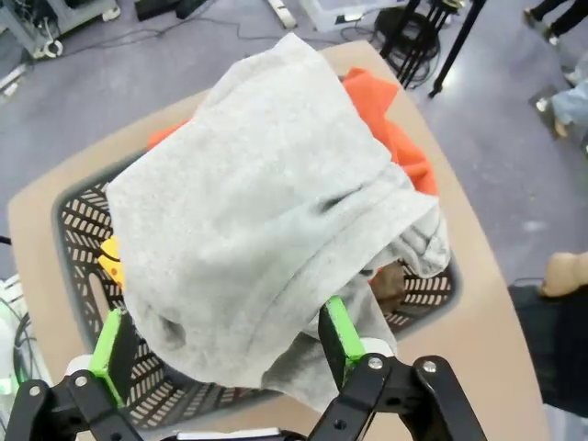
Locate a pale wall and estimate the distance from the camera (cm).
There isn't a pale wall in this view.

From where this photo was taken, how far away is the light grey garment near (266, 211)? Answer in a sentence.
The distance from the camera to the light grey garment near (266, 211) is 15.5 centimetres.

How far from the camera would you say pixel (474, 38) is? Tell me briefly.
Measured from the camera, pixel (474, 38) is 154.4 centimetres away.

What's the camera's distance to pixel (296, 107)? Tell me briefly.
The camera sees pixel (296, 107) at a depth of 17.3 centimetres.

